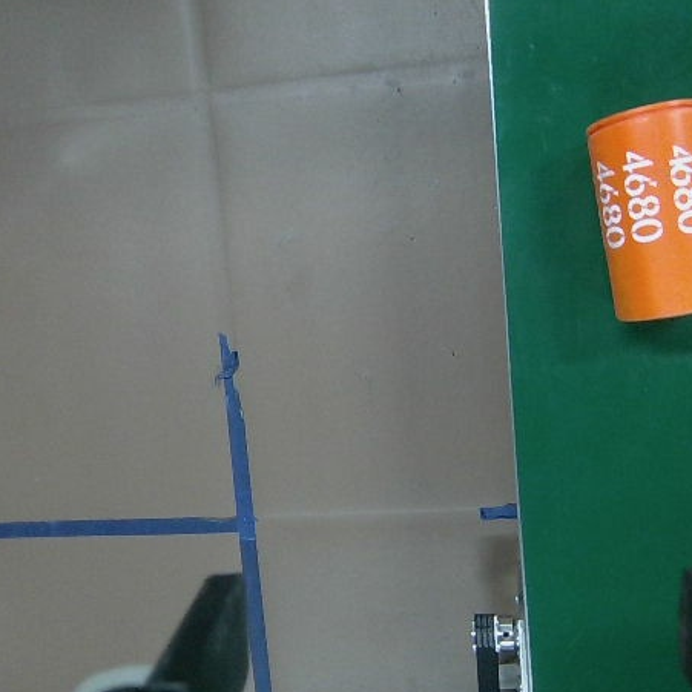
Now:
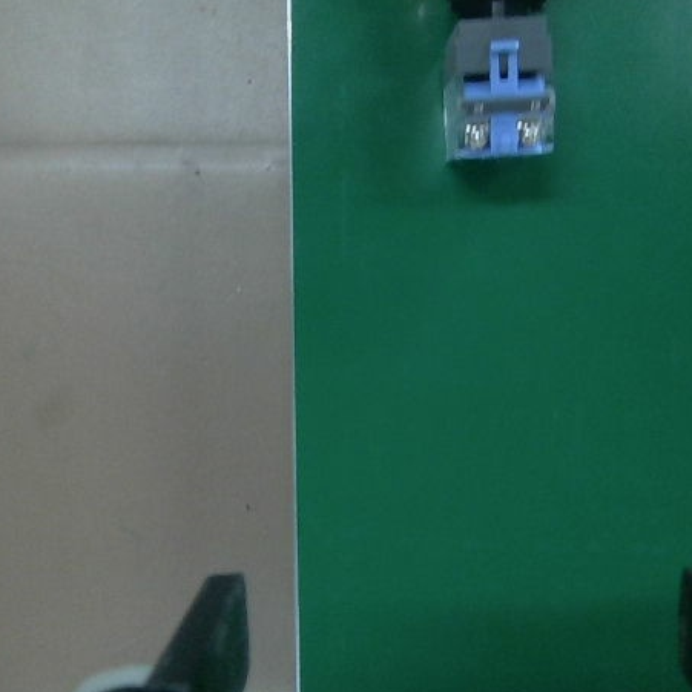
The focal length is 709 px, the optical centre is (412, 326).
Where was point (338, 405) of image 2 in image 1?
[536, 239]
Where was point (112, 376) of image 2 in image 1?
[343, 257]
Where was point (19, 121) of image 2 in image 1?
[261, 65]
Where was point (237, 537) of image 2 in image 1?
[445, 378]
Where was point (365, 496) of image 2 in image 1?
[561, 308]
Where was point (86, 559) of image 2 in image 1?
[331, 400]
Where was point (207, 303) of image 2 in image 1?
[412, 193]
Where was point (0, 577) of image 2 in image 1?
[268, 417]
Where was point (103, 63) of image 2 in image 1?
[321, 12]
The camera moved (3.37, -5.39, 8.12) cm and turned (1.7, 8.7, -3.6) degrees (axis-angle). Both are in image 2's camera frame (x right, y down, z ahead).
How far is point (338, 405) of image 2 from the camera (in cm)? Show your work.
Match in image 1: (536, 239)
Lens distortion: small
Corrected for the turn = (536, 239) rotated by (-1.7, -8.7, 3.6) degrees = (431, 266)
Shift in y = 266 - 405 = -139 px
Pixels from centre = 266 - 326 = -60 px
Depth = (focal length * move down - pixels from centre * move ahead) / shift = (709 * (-5.39) - (-60) * 8.12) / (-139) = (-3821.51 - (-487.2)) / (-139) = -3334.31 / (-139) = 24.0 cm
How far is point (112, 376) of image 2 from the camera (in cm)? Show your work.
Match in image 1: (343, 257)
Lens distortion: small
Corrected for the turn = (343, 257) rotated by (-1.7, -8.7, 3.6) degrees = (236, 269)
Shift in x = 236 - 112 = 124 px
Pixels from centre = 236 - 412 = -176 px
Depth = (focal length * move right - pixels from centre * move ahead) / shift = (709 * 3.37 - (-176) * 8.12) / 124 = (2389.33 - (-1429.12)) / 124 = 3818.45 / 124 = 30.8 cm
